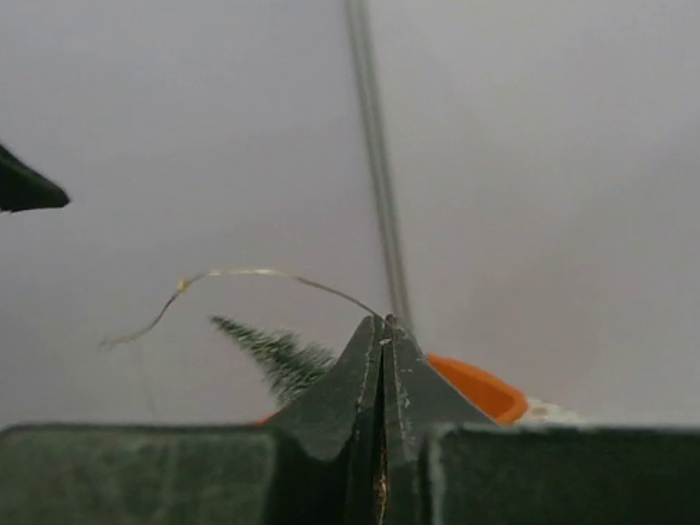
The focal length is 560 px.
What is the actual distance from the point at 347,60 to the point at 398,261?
40.8 cm

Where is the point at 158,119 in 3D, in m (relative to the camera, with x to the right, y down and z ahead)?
(-0.295, -0.220, 0.874)

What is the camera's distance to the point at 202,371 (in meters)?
0.955

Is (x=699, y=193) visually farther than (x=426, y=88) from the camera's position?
No

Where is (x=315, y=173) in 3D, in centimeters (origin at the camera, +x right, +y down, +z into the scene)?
(-6.2, -16.4, 103.8)

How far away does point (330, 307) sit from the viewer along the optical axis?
1089 millimetres

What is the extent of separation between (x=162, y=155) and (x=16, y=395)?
0.401 meters

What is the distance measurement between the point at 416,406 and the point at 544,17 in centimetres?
79.4

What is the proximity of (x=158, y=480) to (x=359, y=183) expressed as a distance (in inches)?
42.45

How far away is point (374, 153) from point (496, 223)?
29.8 centimetres

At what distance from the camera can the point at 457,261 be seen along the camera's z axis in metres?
1.024

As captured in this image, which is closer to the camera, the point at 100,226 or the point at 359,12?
the point at 100,226

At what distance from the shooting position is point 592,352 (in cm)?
84.8

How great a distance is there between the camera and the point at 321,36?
101.4 centimetres

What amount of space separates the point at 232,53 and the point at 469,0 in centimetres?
39.1

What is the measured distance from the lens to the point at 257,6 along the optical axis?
37.10 inches

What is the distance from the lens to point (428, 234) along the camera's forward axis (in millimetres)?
1067

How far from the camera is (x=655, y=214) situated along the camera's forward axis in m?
0.701

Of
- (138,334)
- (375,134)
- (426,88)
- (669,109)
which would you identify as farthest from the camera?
(375,134)

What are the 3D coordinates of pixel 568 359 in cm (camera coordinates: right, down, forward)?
(35.8, 16.0, 88.8)

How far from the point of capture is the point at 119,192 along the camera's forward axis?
85.3 centimetres

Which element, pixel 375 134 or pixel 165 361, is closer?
pixel 165 361

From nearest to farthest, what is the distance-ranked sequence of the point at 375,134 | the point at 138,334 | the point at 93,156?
the point at 93,156 → the point at 138,334 → the point at 375,134
